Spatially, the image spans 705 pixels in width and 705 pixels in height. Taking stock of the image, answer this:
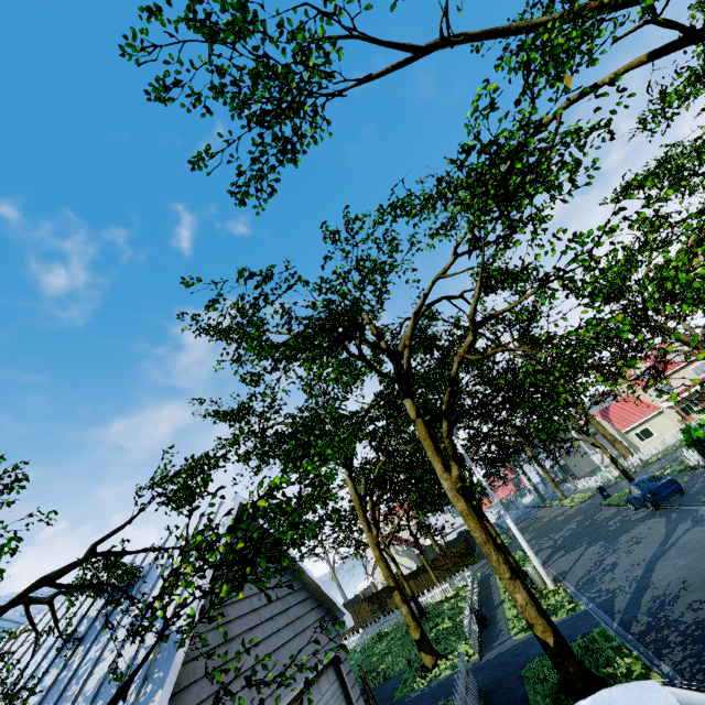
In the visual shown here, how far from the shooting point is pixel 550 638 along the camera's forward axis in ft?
26.8

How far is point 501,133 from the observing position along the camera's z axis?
5.27m

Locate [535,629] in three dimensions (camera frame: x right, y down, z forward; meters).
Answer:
(4.33, 6.55, 8.33)

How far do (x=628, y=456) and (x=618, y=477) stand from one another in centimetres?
436

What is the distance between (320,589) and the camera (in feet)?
28.9

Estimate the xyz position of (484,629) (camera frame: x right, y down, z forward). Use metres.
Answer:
(5.77, 12.15, 15.46)

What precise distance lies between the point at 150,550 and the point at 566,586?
1771 cm

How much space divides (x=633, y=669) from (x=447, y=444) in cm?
617

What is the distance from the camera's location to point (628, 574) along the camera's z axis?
12.9 metres

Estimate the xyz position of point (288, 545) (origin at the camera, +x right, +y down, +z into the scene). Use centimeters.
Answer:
(-59, 177, 322)

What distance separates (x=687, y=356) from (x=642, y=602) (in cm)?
909

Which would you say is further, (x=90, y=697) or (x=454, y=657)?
(x=454, y=657)

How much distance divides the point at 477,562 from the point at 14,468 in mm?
41429

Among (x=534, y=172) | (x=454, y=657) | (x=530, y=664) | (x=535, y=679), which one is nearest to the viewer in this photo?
(x=534, y=172)

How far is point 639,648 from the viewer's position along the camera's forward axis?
28.2 ft

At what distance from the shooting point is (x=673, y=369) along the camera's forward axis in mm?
43438

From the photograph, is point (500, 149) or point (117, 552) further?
point (500, 149)

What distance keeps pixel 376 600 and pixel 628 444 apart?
36455 millimetres

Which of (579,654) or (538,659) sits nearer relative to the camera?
(579,654)

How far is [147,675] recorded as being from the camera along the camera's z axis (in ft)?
15.0

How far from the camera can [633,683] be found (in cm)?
502

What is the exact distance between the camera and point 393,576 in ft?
51.2

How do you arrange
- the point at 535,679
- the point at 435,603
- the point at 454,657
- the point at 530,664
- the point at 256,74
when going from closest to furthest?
the point at 256,74, the point at 535,679, the point at 530,664, the point at 454,657, the point at 435,603
